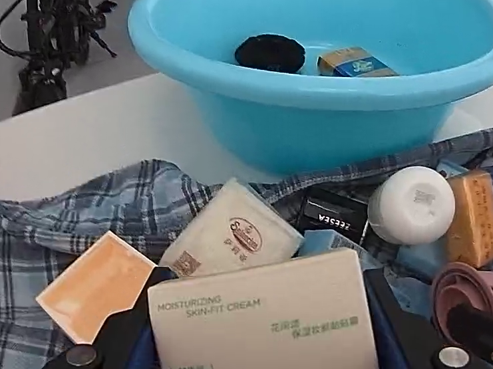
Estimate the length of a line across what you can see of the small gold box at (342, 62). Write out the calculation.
Real size ~ 6.6 cm
Edge pixels: (317, 62), (382, 62)
Size in the image = 382 - 317 = 65 px
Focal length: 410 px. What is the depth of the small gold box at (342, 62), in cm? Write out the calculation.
Depth = focal length * real size / size in the image = 410 * 6.6 / 65 = 41.6 cm
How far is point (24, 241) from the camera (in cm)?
24.7
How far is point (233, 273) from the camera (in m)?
0.091
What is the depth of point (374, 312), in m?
0.093
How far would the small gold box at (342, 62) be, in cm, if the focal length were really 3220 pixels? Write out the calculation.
Depth = focal length * real size / size in the image = 3220 * 6.6 / 65 = 327.0 cm
